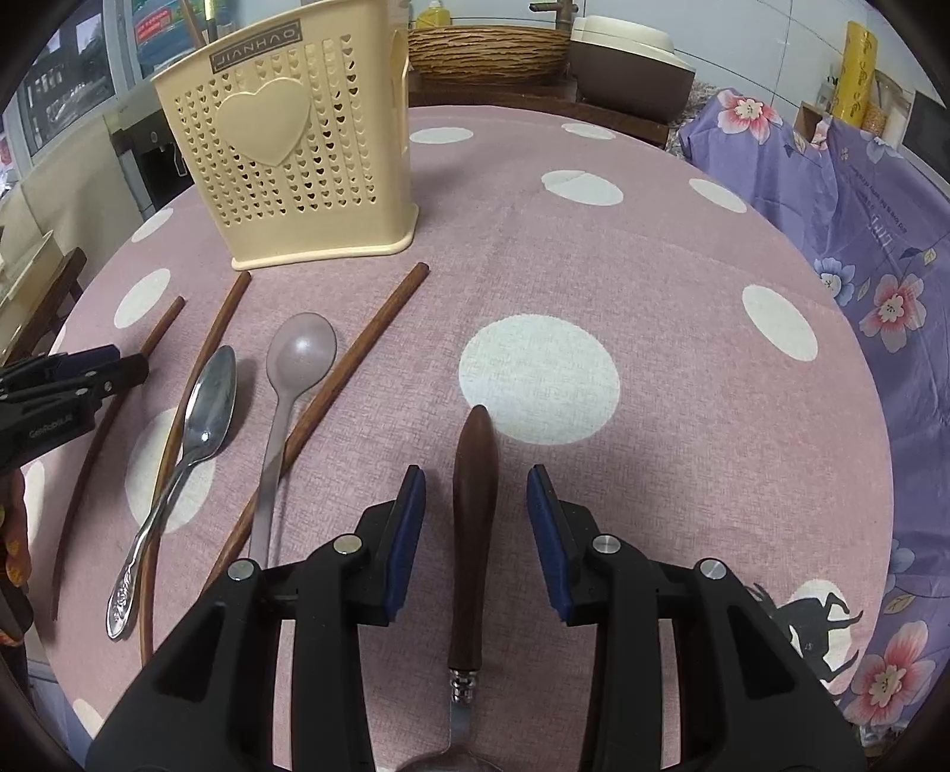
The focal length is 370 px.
Q: How wide should I open the fingers to get around the dark wooden handle at column 476, row 456? (Unit: cm)
A: 1.2
Q: distance from the steel spoon at column 209, row 411 to the dark wooden handle at column 476, row 456? (Unit: cm)
A: 11.6
Q: Tell me the distance from the viewpoint to the steel spoon at column 209, row 411. (Unit: cm)
A: 12.7
